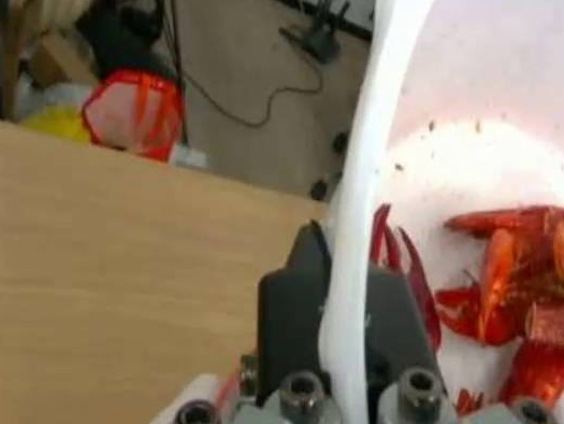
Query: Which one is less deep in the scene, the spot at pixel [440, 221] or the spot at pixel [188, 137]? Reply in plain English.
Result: In the depth comparison of the spot at pixel [440, 221] and the spot at pixel [188, 137], the closer one is the spot at pixel [440, 221].
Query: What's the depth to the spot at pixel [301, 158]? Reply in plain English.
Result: From the lens, the spot at pixel [301, 158] is about 2335 mm away.
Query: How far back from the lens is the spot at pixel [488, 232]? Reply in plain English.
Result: By my estimate, the spot at pixel [488, 232] is 200 mm from the camera.
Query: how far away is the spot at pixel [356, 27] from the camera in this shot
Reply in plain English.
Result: The photo places the spot at pixel [356, 27] at a depth of 3146 mm.
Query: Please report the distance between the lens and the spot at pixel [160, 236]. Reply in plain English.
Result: The z-distance from the camera to the spot at pixel [160, 236] is 541 mm.
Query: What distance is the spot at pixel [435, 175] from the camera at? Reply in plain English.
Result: The spot at pixel [435, 175] is at a depth of 209 mm.
